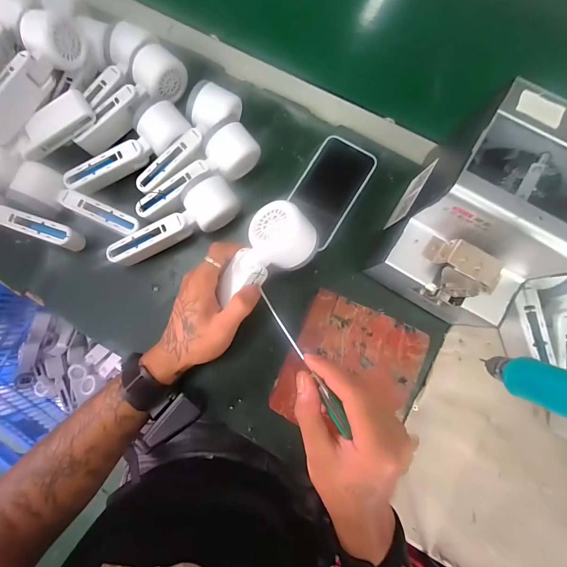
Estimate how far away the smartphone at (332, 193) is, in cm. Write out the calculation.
Opposite edges: (375, 157), (318, 249)
Real size parallel to the image plane: about 13.9 cm
Size in the image = sqrt((375 - 318)^2 + (249 - 157)^2) = 108 px
Focal length: about 310 px
Depth = focal length * real size / size in the image = 310 * 13.9 / 108 = 39.9 cm
